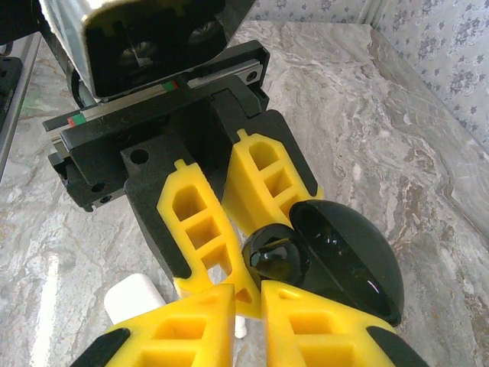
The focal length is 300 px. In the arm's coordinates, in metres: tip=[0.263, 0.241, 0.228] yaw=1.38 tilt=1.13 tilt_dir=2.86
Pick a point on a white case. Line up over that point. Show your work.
White case: pixel (134, 300)
Where the gripper would land: (247, 299)
Offset right in the picture ≈ -0.069 m
Offset up in the picture ≈ 0.053 m
Picture right, in the arm's axes = (cos(yaw), sin(yaw)) = (cos(1.38), sin(1.38)) = (0.190, 0.982)
Picture up, in the arm's axes = (-sin(yaw), cos(yaw)) = (-0.982, 0.190)
Move = offset right · picture right + offset up · picture up = -0.069 · (0.190, 0.982) + 0.053 · (-0.982, 0.190) = (-0.065, -0.058) m
Target = tip + move = (0.263, 0.241) + (-0.065, -0.058) = (0.198, 0.183) m
Distance to move = √((-0.065)² + (-0.058)²) = 0.087 m
Lined up before moving (within 0.02 m)? 0.087 ≥ 0.02, so no
